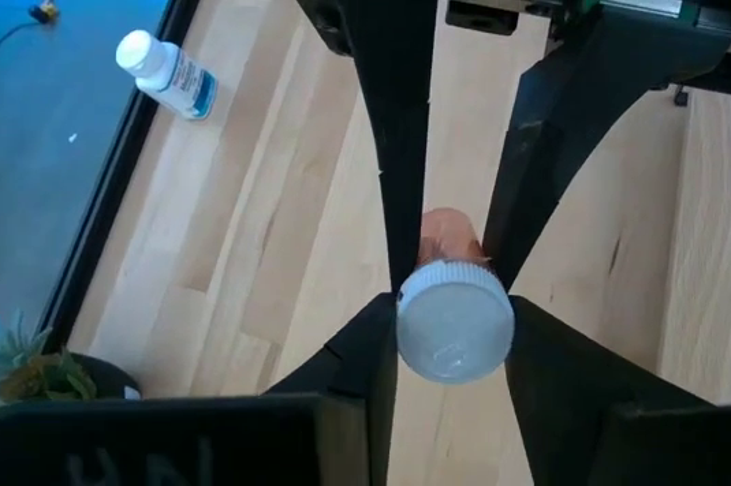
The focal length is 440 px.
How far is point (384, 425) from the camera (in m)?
0.09
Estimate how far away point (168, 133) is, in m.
0.47
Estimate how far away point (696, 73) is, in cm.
9.5
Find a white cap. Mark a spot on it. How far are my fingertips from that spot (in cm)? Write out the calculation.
Where the fingertips would meet: pixel (456, 321), depth ≈ 11.0 cm
White cap: pixel (455, 321), depth ≈ 9.7 cm
Ahead = object depth - fingertip depth = 9.7 - 11.0 = -1.3 cm
Right of the fingertips ≈ -0.1 cm
Down from the fingertips ≈ -0.2 cm
Distance = √(ahead² + right² + down²) = √((-1.3)² + (-0.1)² + (-0.2)²) = 1.3 cm
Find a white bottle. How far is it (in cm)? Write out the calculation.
Location: (172, 78)
Edge pixels: (151, 97), (181, 51)
Size in the image = √((181 - 151)² + (97 - 51)²) = 55 px
Real size ≈ 5.2 cm
Depth = focal length × real size / size in the image = 440 × 5.2 / 55 = 41.6 cm
